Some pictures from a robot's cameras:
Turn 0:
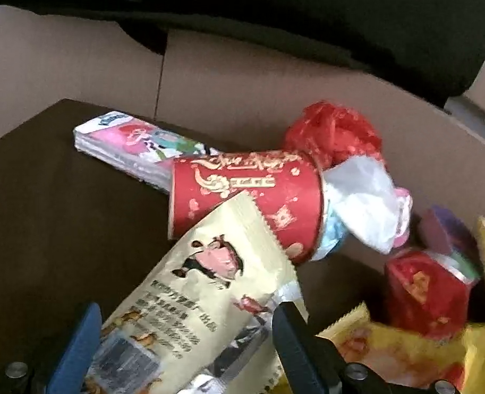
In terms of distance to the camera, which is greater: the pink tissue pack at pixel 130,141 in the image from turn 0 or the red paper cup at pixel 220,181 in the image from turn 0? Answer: The pink tissue pack
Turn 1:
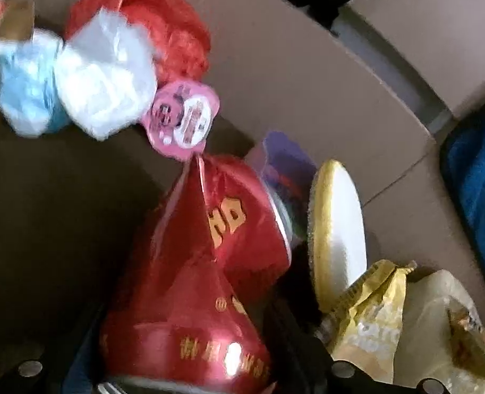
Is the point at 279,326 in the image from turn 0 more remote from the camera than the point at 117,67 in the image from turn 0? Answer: No
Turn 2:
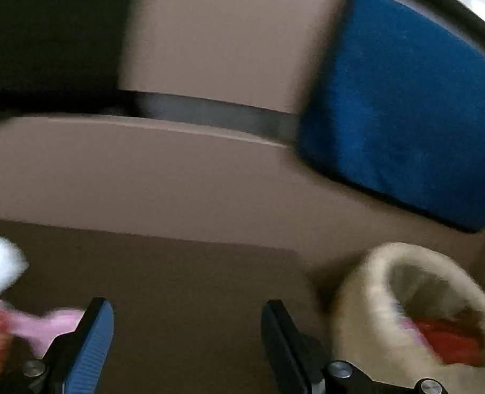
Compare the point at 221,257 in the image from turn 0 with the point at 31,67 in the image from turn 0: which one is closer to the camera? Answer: The point at 221,257 in the image from turn 0
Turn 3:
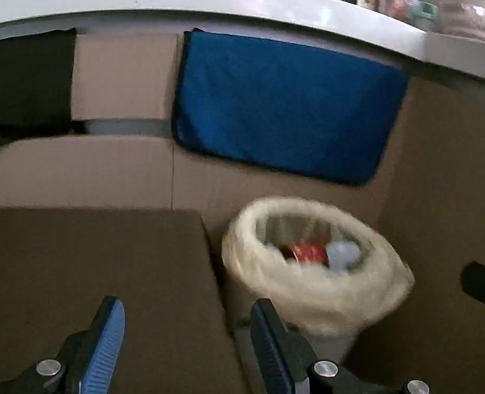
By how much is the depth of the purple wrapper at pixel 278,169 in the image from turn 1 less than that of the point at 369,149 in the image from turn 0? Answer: 64 mm
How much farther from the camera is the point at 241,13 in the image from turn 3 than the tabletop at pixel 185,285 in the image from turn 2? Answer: 110 mm
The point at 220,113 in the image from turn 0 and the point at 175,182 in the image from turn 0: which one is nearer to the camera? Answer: The point at 175,182 in the image from turn 0
